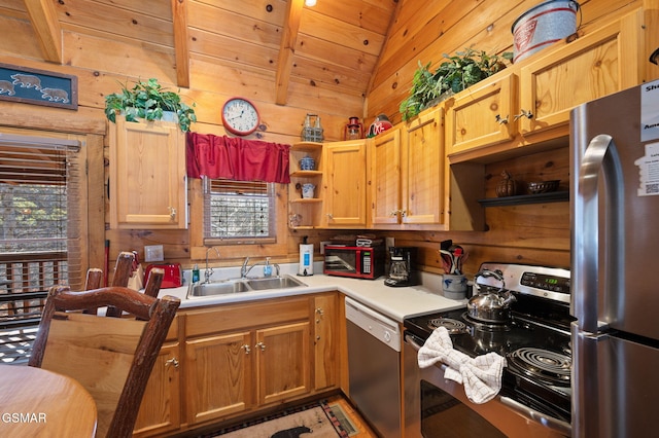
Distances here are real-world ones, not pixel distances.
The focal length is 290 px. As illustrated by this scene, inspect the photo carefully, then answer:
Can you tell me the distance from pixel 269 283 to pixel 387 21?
260 cm

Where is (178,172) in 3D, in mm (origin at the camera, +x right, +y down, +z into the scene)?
(-1061, -330, 2018)

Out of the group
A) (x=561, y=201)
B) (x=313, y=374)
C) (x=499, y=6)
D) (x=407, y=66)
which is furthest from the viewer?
(x=407, y=66)

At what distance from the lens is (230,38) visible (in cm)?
239

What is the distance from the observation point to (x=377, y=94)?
2.86m

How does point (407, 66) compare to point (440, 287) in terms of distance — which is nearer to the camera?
point (440, 287)

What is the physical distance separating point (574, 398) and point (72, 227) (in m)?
2.75

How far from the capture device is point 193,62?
7.78 ft

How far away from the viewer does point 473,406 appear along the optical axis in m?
1.06

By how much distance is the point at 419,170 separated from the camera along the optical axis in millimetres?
1812

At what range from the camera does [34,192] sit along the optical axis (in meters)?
1.92

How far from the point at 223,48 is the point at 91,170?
55.5 inches

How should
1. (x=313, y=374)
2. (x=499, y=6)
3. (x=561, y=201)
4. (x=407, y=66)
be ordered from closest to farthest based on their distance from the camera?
1. (x=561, y=201)
2. (x=499, y=6)
3. (x=313, y=374)
4. (x=407, y=66)

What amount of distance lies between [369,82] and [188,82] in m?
1.69

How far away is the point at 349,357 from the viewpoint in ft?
6.57

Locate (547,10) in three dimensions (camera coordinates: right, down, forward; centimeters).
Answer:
(88, -84, 116)

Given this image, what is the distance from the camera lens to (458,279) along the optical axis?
1.77 meters

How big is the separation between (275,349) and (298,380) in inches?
12.1

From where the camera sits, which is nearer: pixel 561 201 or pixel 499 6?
pixel 561 201

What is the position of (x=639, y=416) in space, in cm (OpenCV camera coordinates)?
(65, 41, 60)

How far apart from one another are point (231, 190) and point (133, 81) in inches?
42.7

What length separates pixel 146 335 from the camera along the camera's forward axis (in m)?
0.82
